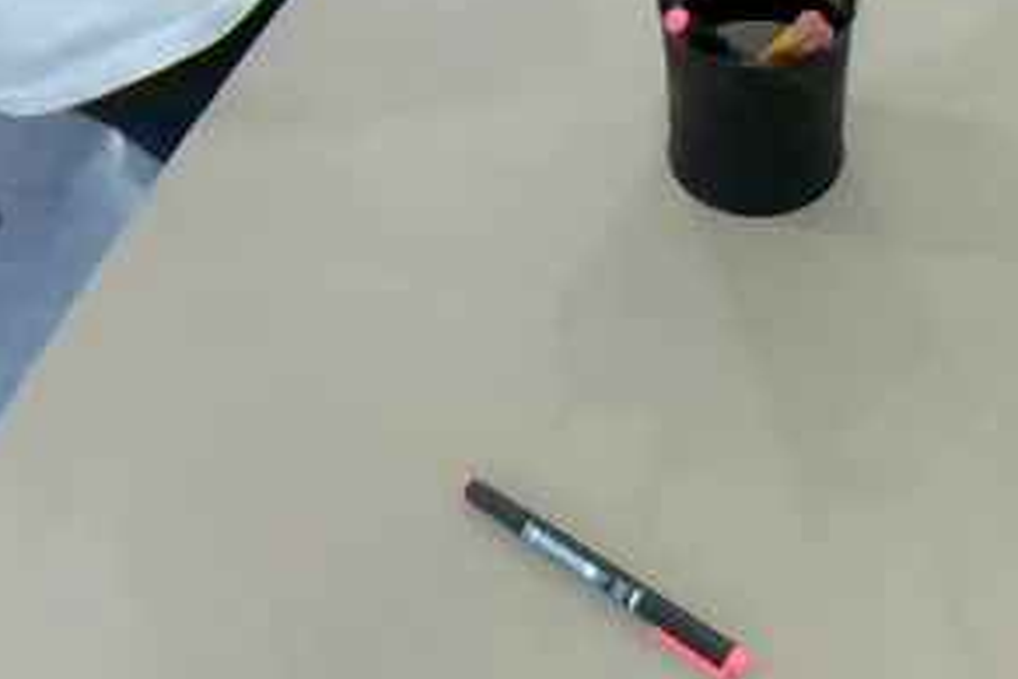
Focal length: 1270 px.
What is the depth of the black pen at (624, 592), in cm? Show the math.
Physical size ~ 13.4 cm
Opposite edges: (465, 486), (742, 671)
Apparent size = sqrt((742 - 465)**2 + (671 - 486)**2) = 333 px
Depth = focal length * physical size / apparent size = 1270 * 13.4 / 333 = 51.1 cm
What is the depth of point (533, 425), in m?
0.532
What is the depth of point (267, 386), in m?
0.556
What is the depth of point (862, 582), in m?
0.484
